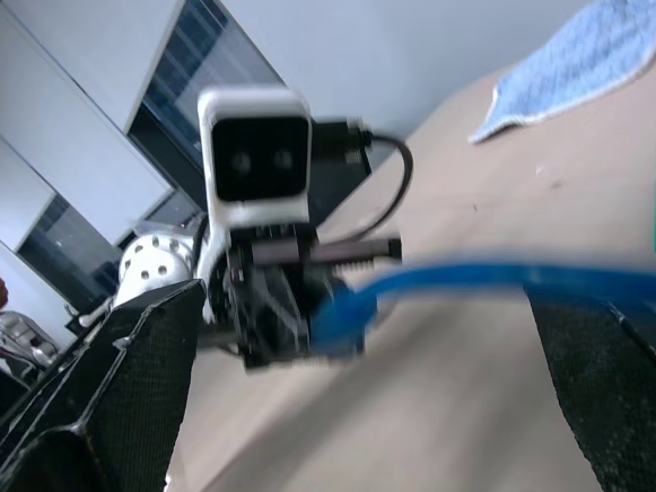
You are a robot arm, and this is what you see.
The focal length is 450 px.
Between the spot at pixel (601,396) and the spot at pixel (640,19), what's the distance? Report lengths in cm. Leave out the unit.

51.6

Compute the depth of the spot at pixel (304,205) in camera coordinates. Report lengths in cm. Leave out the unit.

20.9

Is it the case that the spot at pixel (475,230) is closer to the camera than the spot at pixel (601,396)? Yes or no?

no

